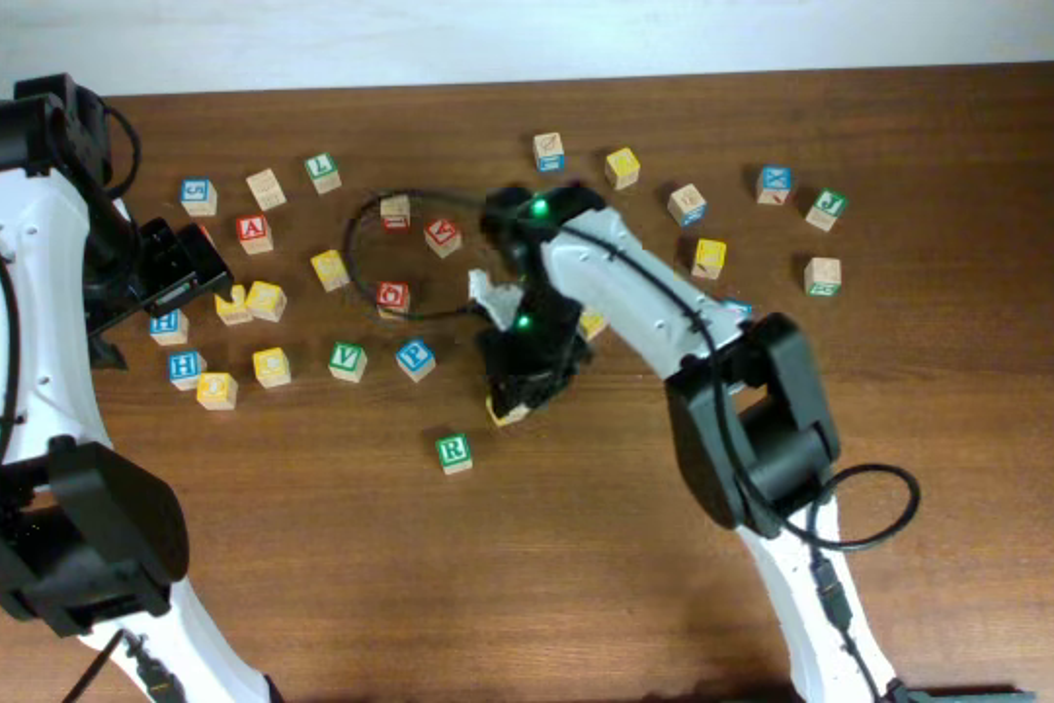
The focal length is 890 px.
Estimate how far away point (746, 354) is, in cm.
58.4
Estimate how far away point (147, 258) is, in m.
0.677
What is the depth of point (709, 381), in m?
0.546
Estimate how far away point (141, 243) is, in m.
0.670
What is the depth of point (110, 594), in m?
0.510
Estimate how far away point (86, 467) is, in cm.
45.1
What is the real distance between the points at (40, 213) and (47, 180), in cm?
2.2
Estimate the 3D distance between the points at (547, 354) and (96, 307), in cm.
37.6
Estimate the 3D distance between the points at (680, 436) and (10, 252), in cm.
41.9
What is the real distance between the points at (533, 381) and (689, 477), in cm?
23.5
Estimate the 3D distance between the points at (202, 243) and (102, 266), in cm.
9.8
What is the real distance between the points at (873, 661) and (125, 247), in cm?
62.9
